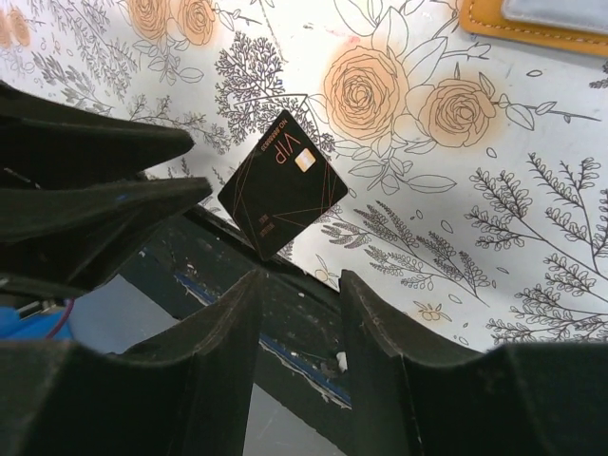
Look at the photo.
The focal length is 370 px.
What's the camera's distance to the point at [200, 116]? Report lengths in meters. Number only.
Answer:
0.226
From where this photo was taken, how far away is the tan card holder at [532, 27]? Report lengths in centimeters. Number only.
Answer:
11.6
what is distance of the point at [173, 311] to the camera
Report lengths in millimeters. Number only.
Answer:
345
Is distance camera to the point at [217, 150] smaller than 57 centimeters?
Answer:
yes
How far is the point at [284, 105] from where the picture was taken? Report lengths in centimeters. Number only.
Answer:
18.9
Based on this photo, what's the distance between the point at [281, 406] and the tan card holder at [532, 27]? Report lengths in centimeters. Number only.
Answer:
29.4
